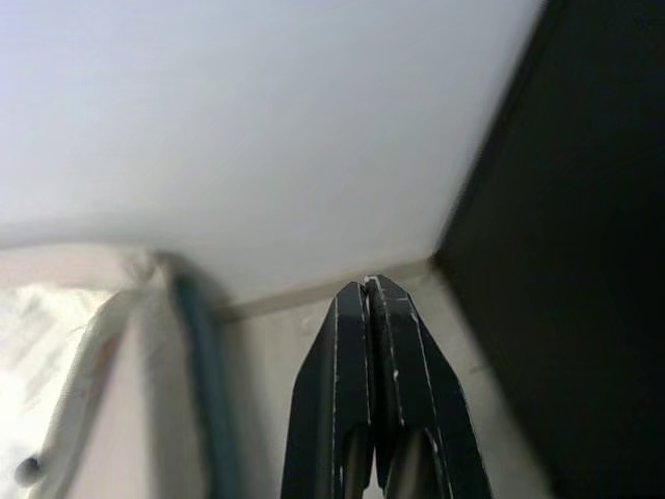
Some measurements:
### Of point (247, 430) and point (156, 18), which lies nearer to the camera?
point (156, 18)

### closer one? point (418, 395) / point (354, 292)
point (418, 395)

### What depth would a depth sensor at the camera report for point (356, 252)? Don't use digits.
thirty-two inches

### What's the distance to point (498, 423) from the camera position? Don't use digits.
thirty-two inches

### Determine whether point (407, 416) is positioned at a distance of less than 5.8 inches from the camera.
yes

